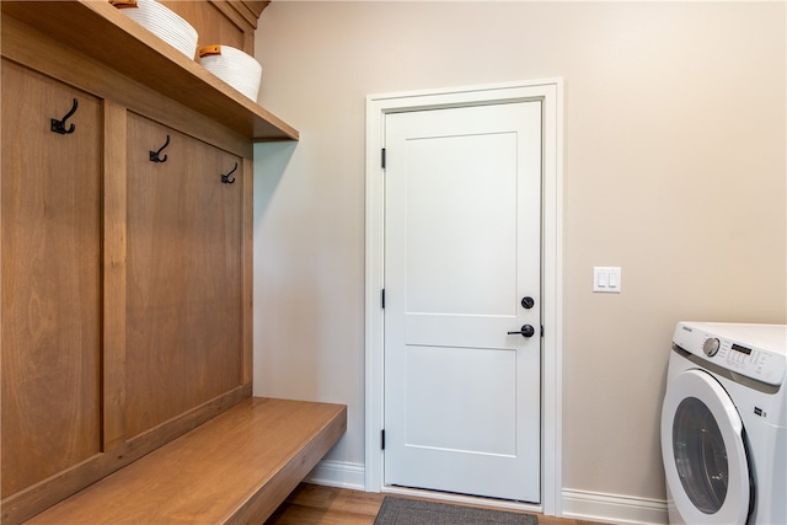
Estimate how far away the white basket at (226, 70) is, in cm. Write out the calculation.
Edges: (199, 50), (259, 90)
Physical size ≈ 31.2 cm
Size in pixels = √((259 − 199)² + (90 − 50)²) = 72 px
Focal length ≈ 400 px
Distance = focal length × physical size / size in pixels = 400 × 31.2 / 72 = 173.3 cm
